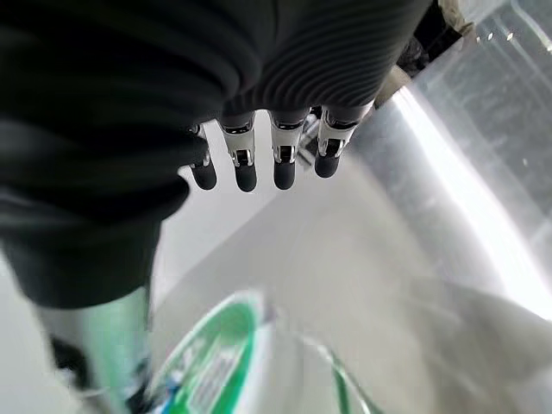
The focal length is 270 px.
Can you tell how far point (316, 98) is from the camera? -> 9.9 cm
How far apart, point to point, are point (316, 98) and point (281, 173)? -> 10.8 cm
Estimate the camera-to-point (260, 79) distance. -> 8.0 cm
